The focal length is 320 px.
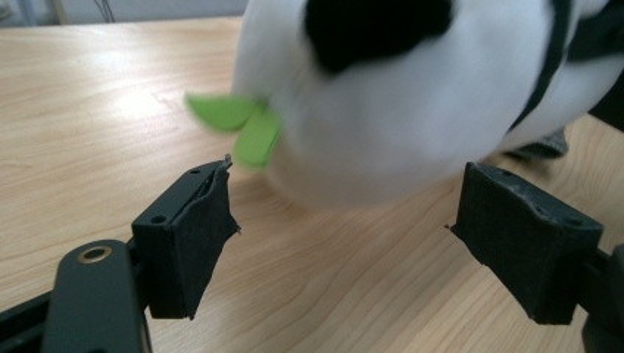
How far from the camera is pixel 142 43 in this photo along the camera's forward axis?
1.041 ft

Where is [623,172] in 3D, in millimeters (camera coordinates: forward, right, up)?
(341, 334, 4)

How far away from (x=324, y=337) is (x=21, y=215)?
17.3 cm

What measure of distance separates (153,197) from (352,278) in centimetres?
13.0

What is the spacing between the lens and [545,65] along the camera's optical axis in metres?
0.135

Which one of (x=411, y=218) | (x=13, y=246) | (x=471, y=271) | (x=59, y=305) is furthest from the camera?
(x=411, y=218)

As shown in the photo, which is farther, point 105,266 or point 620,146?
point 620,146

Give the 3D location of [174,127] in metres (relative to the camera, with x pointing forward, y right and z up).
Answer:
(0.243, -0.105, 0.038)

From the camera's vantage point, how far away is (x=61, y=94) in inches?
9.47

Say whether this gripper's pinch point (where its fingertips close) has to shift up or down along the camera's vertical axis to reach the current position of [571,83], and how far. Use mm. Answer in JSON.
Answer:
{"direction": "up", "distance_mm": 53}

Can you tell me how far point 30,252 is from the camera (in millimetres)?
158

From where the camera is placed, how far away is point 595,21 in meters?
0.157

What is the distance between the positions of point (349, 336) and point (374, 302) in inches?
0.98

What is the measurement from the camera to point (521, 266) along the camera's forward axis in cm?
7.7

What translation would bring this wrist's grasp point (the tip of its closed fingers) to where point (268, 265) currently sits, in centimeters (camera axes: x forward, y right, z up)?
(6.8, -3.4, -4.8)

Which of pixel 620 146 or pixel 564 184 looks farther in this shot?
pixel 620 146

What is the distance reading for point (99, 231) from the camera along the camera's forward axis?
173 millimetres

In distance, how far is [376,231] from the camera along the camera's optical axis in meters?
0.213

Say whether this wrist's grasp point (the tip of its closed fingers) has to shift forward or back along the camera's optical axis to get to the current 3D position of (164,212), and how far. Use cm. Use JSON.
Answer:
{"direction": "back", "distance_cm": 4.0}

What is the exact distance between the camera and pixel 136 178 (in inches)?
7.97

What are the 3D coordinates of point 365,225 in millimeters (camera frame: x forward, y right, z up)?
(215, 36, -33)

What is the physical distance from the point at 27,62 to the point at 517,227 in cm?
35.1

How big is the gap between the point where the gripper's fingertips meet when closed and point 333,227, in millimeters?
101

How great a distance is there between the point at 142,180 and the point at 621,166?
0.472 meters

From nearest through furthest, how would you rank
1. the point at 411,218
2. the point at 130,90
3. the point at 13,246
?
1. the point at 13,246
2. the point at 411,218
3. the point at 130,90

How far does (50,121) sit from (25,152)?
0.104 ft

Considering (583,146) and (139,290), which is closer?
(139,290)
